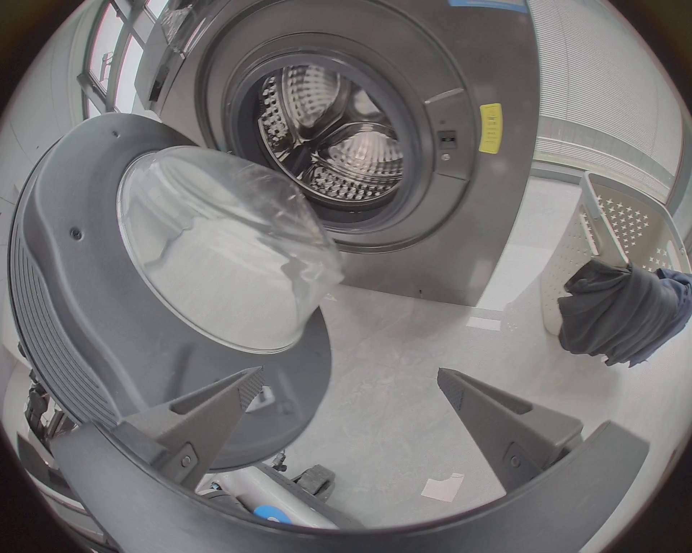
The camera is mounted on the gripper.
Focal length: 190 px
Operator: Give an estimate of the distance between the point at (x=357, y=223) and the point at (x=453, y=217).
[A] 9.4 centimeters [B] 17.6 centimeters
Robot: B
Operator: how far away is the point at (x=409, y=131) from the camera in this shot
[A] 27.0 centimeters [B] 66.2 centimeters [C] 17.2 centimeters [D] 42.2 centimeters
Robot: C
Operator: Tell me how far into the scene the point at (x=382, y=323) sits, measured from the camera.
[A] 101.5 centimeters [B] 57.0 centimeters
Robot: B
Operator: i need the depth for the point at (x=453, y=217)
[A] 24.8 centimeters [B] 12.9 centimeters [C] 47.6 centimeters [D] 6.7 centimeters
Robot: A
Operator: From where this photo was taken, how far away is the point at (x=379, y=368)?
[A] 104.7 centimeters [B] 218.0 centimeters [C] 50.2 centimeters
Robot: C
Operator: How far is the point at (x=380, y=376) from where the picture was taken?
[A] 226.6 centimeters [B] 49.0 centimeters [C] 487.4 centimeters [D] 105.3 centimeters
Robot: B
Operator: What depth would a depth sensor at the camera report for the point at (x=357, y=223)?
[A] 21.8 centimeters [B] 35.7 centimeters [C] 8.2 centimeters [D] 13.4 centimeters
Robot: B
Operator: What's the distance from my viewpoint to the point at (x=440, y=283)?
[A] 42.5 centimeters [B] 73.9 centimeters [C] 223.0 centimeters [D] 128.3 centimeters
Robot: A
